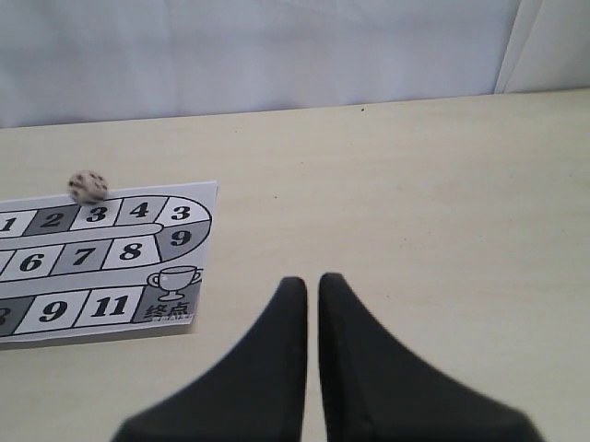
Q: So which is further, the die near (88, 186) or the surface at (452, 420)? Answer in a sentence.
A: The more distant is the die near (88, 186).
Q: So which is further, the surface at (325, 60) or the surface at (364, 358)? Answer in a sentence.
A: The more distant is the surface at (325, 60).
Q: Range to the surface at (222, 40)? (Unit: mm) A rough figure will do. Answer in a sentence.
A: That's 624 mm.
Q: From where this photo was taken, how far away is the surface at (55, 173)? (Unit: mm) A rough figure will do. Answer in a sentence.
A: Its depth is about 568 mm.
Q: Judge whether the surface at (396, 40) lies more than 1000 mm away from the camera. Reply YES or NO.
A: NO
